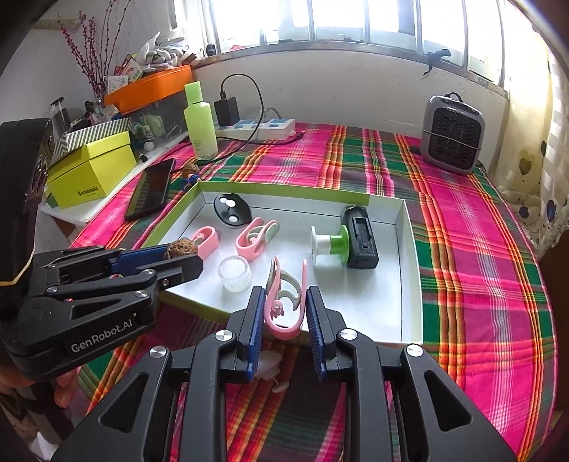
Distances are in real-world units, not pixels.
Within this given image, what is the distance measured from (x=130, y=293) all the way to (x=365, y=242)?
0.175 meters

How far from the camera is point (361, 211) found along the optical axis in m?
0.205

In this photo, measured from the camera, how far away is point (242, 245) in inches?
8.07

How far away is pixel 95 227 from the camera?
0.281m

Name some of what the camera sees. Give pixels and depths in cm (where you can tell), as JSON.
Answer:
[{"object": "black block", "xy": [361, 237], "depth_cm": 18.5}, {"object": "green-and-white spool", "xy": [329, 245], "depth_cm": 17.9}, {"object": "small clear jar", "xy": [234, 273]}, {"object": "yellow box", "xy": [90, 170]}, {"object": "pink clip", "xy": [286, 302]}]

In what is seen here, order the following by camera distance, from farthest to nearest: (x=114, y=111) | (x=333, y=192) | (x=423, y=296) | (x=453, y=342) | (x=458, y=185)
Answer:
(x=114, y=111)
(x=458, y=185)
(x=333, y=192)
(x=423, y=296)
(x=453, y=342)

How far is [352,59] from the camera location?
38.7 cm

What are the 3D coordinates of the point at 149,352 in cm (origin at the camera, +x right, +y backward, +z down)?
(-4.9, -6.2, 4.2)

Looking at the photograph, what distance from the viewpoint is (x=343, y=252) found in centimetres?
17.7

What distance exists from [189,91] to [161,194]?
0.189 meters

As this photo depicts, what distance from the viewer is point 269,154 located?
0.361 m

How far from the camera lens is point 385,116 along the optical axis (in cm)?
46.7

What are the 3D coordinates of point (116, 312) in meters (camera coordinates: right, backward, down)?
(-0.069, -0.067, 0.031)

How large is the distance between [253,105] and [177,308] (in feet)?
1.930

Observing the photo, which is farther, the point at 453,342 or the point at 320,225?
the point at 320,225

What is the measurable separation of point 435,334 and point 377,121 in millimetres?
539

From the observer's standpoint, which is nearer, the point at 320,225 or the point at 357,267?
the point at 357,267

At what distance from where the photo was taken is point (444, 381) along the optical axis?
45 millimetres
